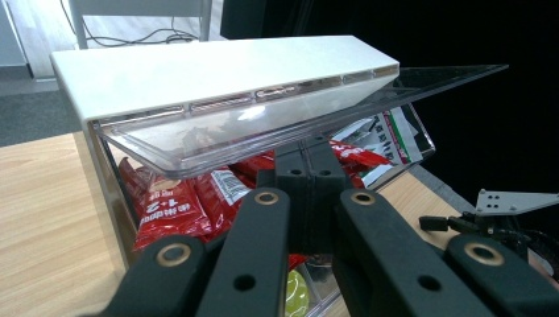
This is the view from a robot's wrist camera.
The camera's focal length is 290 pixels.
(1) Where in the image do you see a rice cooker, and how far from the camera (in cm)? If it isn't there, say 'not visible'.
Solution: not visible
